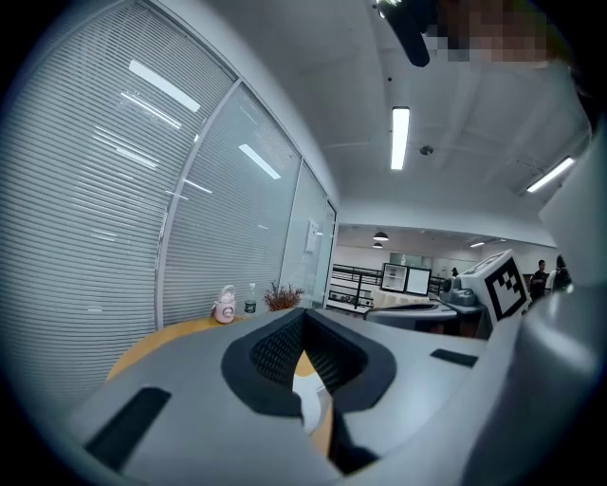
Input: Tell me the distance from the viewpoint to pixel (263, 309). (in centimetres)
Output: It's about 123.5 centimetres away.
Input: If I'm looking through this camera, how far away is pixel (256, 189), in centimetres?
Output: It's 104.4 centimetres away.
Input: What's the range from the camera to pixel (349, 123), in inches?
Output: 80.8 inches, roughly.
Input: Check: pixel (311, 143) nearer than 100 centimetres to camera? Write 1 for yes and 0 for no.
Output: 0
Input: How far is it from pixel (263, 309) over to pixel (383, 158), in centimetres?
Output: Close to 362.3 centimetres.
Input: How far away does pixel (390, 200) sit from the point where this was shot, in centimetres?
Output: I'd say 317.4 centimetres.
